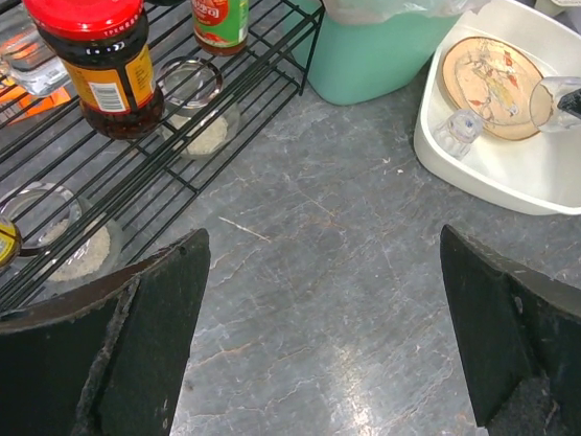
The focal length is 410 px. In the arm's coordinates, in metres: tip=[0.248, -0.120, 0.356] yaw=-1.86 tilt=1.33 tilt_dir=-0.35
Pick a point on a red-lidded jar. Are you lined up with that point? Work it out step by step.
Red-lidded jar: at (84, 1)
Going straight down, the gripper lands at: (258, 338)
Error right in the picture ≈ -0.135 m
Error up in the picture ≈ 0.161 m
Picture right, in the arm's axes = (cos(yaw), sin(yaw)) = (cos(-1.86), sin(-1.86)) = (-0.285, -0.958)
Picture up, in the arm's axes = (-sin(yaw), cos(yaw)) = (0.958, -0.285)
Move = error right × picture right + error up × picture up = -0.135 × (-0.285, -0.958) + 0.161 × (0.958, -0.285) = (0.193, 0.083) m
New position = tip + move = (0.248, -0.120) + (0.193, 0.083) = (0.441, -0.037) m
Length of the move = √(0.193² + 0.083²) = 0.210 m
Lined up (within 0.02 m)? 0.210 ≥ 0.02, so no
